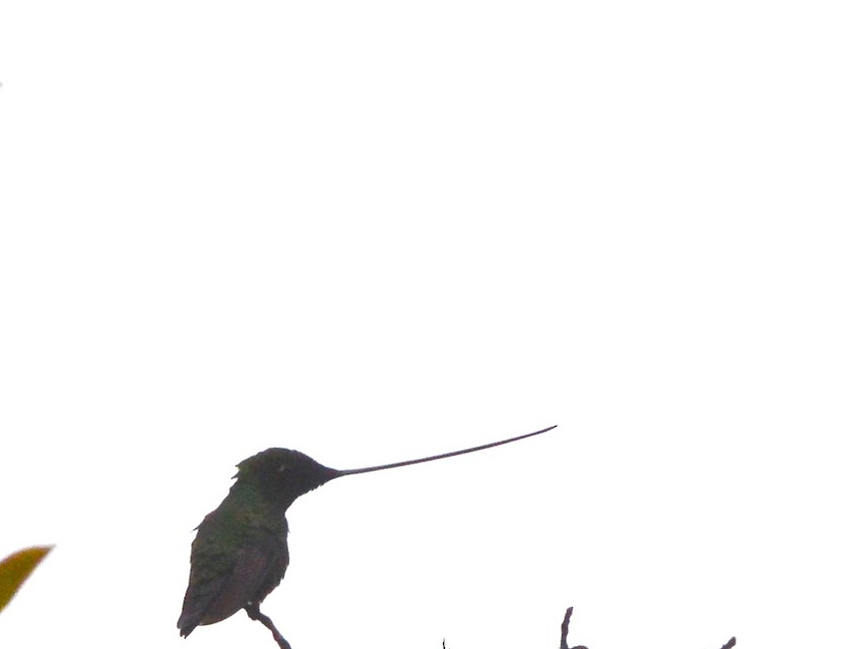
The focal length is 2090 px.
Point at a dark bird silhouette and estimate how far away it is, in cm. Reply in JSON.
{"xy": [260, 532], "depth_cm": 82.5}
